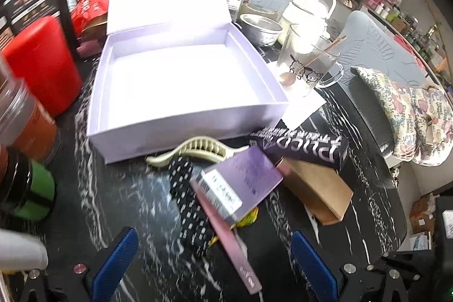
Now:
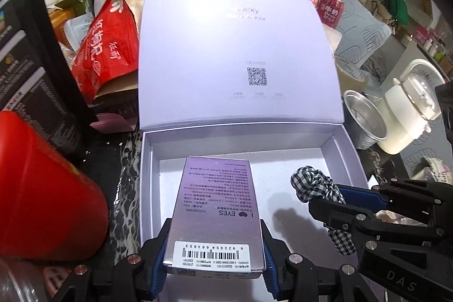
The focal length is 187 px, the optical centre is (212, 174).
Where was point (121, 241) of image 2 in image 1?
[87, 99]
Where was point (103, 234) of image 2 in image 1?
[76, 93]
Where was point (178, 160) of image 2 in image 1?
[127, 56]
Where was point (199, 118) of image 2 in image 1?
[138, 25]
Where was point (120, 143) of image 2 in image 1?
[93, 59]
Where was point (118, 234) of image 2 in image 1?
[86, 96]
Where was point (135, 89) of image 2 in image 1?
[106, 23]
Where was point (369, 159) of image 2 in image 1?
[278, 54]
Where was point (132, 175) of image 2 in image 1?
hidden
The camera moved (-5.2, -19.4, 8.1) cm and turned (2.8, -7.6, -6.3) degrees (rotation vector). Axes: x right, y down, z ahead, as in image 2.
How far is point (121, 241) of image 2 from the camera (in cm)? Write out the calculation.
Match in image 1: (87, 99)
Lens distortion: too large to triangulate
Depth ≈ 17.2 cm
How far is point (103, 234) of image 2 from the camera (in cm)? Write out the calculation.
Match in image 1: (76, 93)
Lens distortion: too large to triangulate
Depth ≈ 16.0 cm
